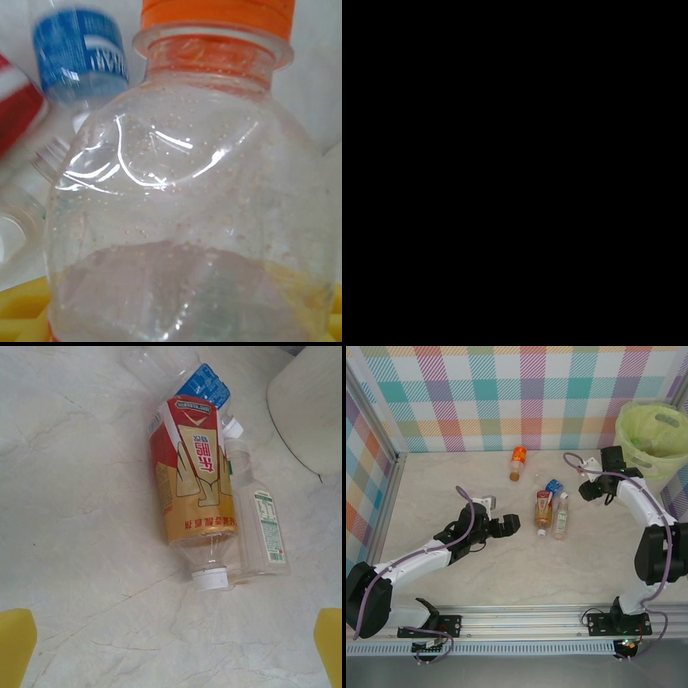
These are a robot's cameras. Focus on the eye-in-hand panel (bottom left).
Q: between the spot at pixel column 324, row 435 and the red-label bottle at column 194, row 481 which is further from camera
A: The spot at pixel column 324, row 435
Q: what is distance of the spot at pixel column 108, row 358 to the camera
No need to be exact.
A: 32 centimetres
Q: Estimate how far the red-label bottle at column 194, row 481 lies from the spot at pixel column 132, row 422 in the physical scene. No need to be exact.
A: 11 centimetres
